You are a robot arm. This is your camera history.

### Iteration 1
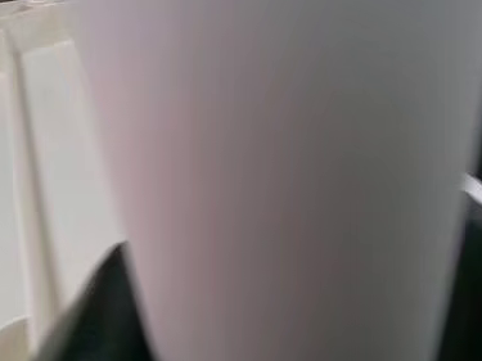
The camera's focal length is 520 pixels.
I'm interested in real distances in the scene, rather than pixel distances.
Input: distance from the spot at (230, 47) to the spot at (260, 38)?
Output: 3 millimeters

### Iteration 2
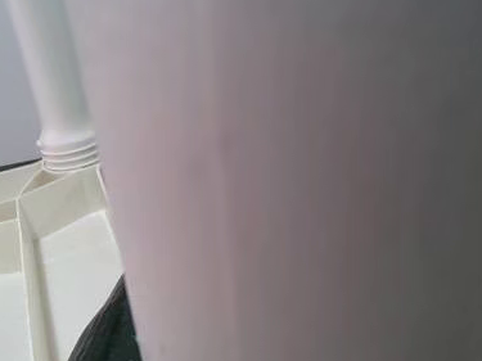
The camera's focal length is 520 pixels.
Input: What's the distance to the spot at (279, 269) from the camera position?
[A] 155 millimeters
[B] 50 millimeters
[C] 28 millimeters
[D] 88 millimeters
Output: [B] 50 millimeters
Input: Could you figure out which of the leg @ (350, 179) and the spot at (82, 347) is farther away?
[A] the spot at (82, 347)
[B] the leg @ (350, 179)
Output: [A] the spot at (82, 347)
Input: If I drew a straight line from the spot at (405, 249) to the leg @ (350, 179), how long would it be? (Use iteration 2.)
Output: 9 millimeters
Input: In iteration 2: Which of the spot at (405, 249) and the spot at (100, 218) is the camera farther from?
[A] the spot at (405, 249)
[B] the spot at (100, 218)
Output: [B] the spot at (100, 218)
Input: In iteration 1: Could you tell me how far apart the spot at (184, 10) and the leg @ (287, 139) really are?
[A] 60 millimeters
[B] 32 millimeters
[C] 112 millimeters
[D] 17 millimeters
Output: [D] 17 millimeters
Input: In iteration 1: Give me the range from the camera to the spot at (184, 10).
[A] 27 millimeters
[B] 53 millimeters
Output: [B] 53 millimeters
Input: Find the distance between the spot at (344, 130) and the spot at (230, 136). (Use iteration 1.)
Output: 12 millimeters
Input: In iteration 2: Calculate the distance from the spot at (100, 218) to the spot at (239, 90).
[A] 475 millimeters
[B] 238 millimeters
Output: [B] 238 millimeters
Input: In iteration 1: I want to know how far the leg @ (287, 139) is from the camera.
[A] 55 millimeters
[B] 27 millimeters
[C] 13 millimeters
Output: [A] 55 millimeters
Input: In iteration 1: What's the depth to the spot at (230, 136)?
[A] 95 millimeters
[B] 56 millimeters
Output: [B] 56 millimeters
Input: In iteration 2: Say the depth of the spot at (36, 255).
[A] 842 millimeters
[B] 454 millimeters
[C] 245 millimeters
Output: [C] 245 millimeters
